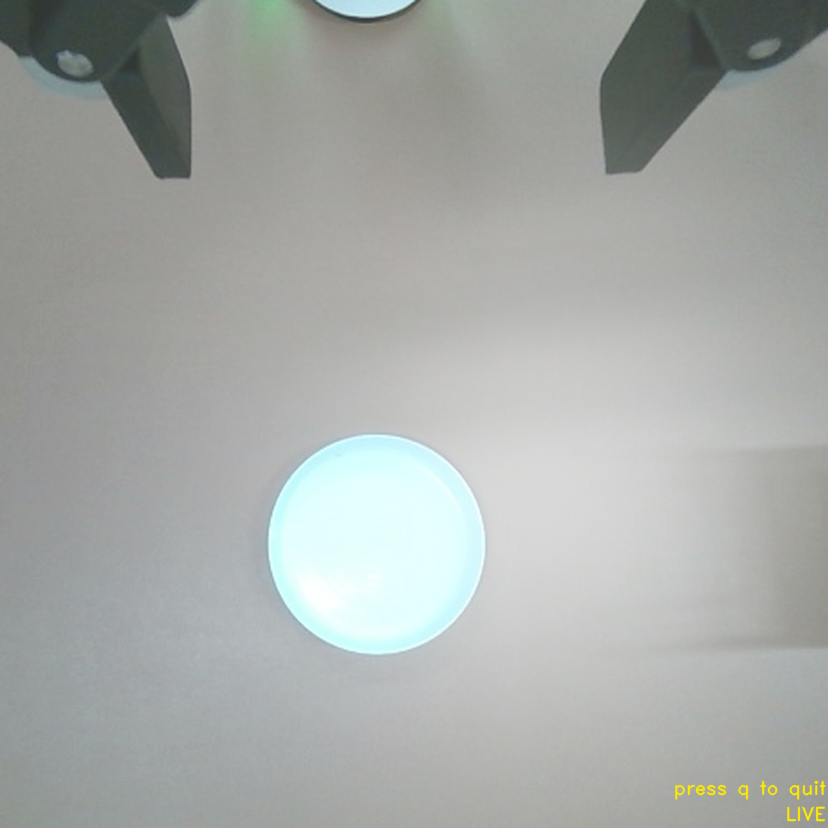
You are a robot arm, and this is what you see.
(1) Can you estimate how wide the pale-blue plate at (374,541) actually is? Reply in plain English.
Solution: Looks like 0.188m.
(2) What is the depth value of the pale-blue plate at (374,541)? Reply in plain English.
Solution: 0.610m from the camera.
